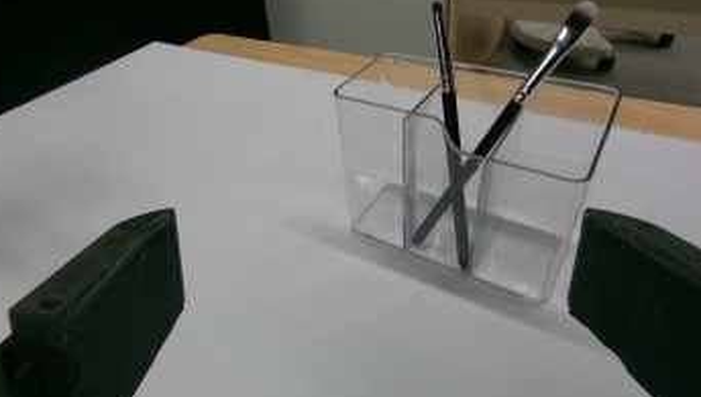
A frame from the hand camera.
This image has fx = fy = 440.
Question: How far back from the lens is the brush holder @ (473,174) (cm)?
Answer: It's about 21.0 centimetres away.

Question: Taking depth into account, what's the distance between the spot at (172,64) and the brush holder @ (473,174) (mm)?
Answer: Roughly 475 millimetres in a straight line.

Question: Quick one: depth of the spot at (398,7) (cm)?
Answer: 148.0 centimetres or so.

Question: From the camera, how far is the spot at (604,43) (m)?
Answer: Its depth is about 1.623 metres.

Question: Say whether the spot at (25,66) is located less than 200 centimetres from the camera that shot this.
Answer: yes

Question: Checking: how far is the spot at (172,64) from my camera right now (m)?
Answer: I'd estimate 0.554 metres.

